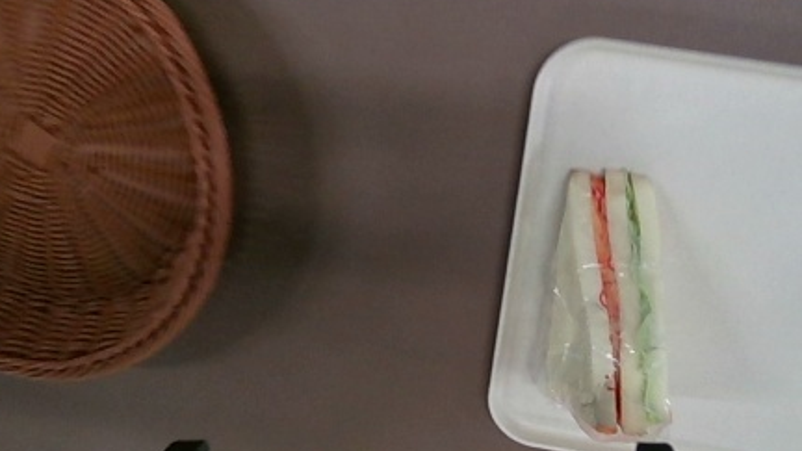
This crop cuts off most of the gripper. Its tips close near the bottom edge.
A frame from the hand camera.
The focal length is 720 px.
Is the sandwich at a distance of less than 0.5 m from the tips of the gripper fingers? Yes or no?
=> yes
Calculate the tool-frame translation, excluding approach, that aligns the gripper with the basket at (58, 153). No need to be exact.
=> left 0.25 m and up 0.05 m
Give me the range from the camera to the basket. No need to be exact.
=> approx. 0.45 m
